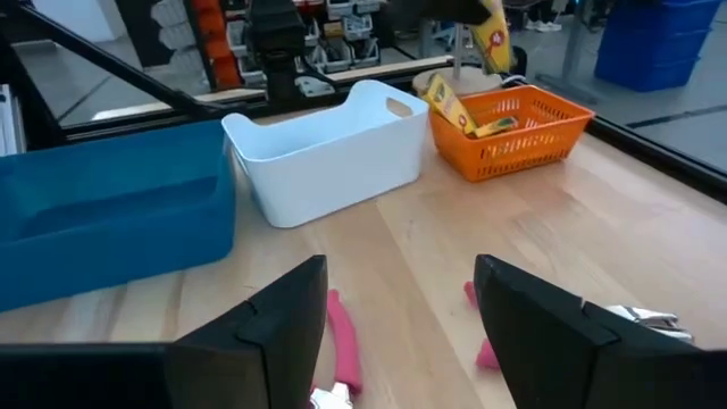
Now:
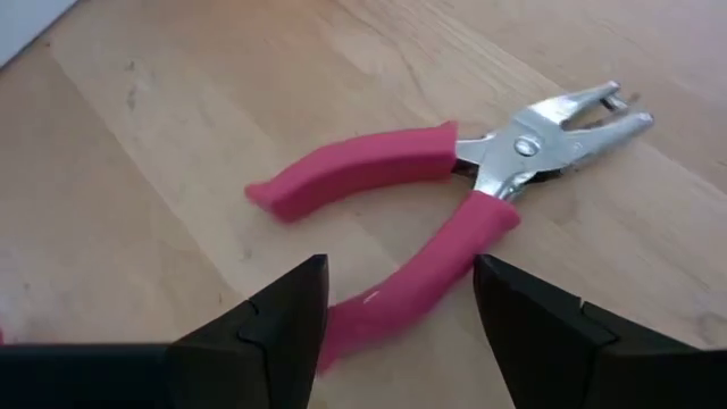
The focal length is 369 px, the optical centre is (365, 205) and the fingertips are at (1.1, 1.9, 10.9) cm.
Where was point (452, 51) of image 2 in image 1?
[578, 266]
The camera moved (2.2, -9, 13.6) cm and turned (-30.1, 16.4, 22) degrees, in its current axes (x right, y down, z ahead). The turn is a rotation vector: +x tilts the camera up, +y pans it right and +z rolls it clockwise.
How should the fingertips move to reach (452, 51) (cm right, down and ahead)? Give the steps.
Same point in image 1: (578, 266)
Lens distortion: small
Without the rotation = (578, 266) rotated by (30.1, -16.4, -22) degrees = (438, 7)
Disparity in y = 7 - 51 = -44 px
Pixels from centre = 7 - 205 = -198 px
Depth = (focal length · move down - pixels from centre · move ahead) / disparity = (369 · (-9) - (-198) · 13.6) / (-44) = (-3321 - (-2692.8)) / (-44) = -628.2 / (-44) = 14.3 cm
Right of the camera = (x - centre x) · depth / focal length = (452 - 365) · 14.3 / 369 = 3.4 cm
Down from the camera = (y - centre y) · depth / focal length = (51 - 205) · 14.3 / 369 = -6.0 cm
From the fingertips = (right, down, depth) - fingertips = (3.4, -6.0, 14.3) - (1.1, 1.9, 10.9) = (2.3, -7.9, 3.4) cm
Between the fingers? no
